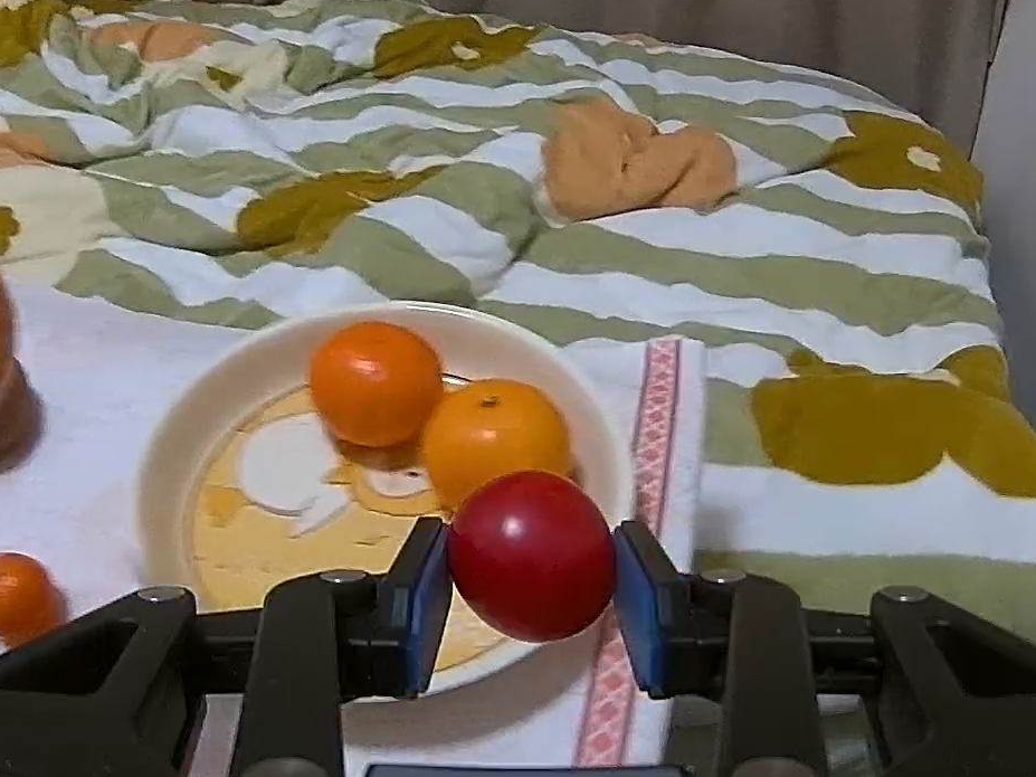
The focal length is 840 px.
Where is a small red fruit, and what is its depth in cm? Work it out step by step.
Location: (529, 553)
Endpoints: (493, 481), (570, 635)
Size in pixels = sqrt((570 - 493)**2 + (635 - 481)**2) = 172 px
Physical size ~ 2.9 cm
Distance = focal length * physical size / size in pixels = 840 * 2.9 / 172 = 14.2 cm
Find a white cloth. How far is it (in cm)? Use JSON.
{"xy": [107, 372], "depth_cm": 39.8}
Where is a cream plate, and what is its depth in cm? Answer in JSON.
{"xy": [249, 499], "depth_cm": 33.5}
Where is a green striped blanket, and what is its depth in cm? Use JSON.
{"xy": [336, 145], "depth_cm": 94.8}
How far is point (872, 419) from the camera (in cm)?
50.9
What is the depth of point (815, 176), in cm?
91.2
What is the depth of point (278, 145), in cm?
93.1
